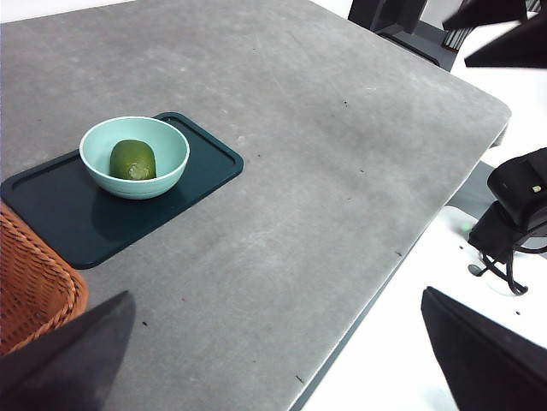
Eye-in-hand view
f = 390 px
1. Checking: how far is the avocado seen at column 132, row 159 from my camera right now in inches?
about 18.4 inches
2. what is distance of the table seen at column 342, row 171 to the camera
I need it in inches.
about 23.7 inches
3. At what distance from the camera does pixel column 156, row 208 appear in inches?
about 18.7 inches
